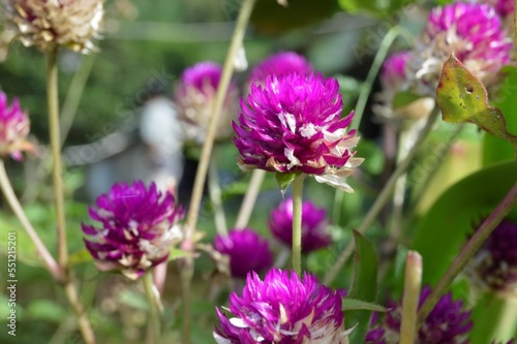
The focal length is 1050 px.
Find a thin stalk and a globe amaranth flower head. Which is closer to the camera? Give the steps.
Thin stalk: pixel (57, 153), depth ≈ 26.0 cm
Globe amaranth flower head: pixel (282, 312), depth ≈ 18.8 cm
Comparison: 18.8 < 26.0
Answer: globe amaranth flower head
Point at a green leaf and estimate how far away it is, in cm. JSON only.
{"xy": [362, 286], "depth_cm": 21.9}
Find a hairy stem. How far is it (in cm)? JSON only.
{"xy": [382, 198], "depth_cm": 25.4}
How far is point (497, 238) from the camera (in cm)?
26.4
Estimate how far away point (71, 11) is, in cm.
25.6
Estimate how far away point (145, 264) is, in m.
0.232
